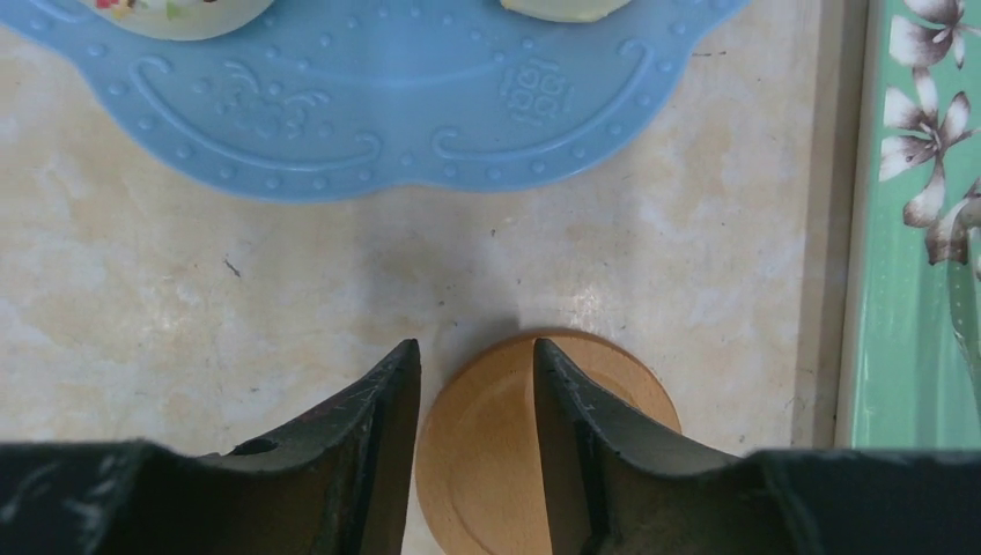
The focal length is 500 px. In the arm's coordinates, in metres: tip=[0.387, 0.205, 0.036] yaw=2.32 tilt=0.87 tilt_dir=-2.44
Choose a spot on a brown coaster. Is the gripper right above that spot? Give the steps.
Brown coaster: at (478, 465)
Spot straight below the gripper: (475, 342)
Error right in the image ≈ 0.001 m
Error up in the image ≈ -0.040 m
Image right, in the arm's axes = (cos(yaw), sin(yaw)) = (cos(2.32), sin(2.32)) = (-0.681, 0.732)
Image up, in the arm's axes = (-sin(yaw), cos(yaw)) = (-0.732, -0.681)
Move = error right × image right + error up × image up = 0.001 × (-0.681, 0.732) + (-0.040) × (-0.732, -0.681) = (0.029, 0.028) m
Goal = tip + move = (0.387, 0.205) + (0.029, 0.028) = (0.416, 0.233) m
Distance to move = √(0.029² + 0.028²) = 0.040 m
Lined up (within 0.02 m)? 0.040 ≥ 0.02, so no
